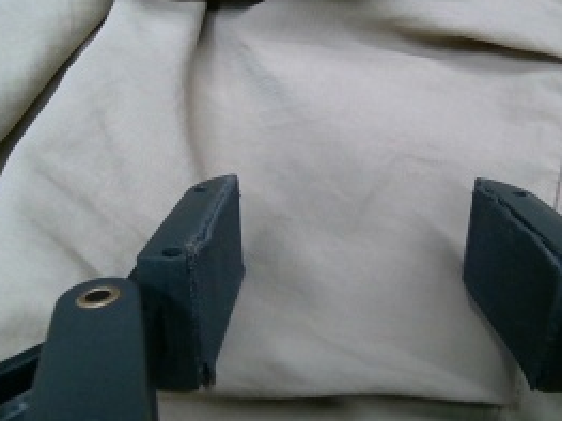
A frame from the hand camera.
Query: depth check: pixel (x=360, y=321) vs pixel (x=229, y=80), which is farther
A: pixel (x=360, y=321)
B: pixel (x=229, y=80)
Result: B
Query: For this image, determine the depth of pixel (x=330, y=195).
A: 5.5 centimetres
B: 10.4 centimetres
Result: B
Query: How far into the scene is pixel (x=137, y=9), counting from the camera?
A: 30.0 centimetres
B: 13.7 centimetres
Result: B
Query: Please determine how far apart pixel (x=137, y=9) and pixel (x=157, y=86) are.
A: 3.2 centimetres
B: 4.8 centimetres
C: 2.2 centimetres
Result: A
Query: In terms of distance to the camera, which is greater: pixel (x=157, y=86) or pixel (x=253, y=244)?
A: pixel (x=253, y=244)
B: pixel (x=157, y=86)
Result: B
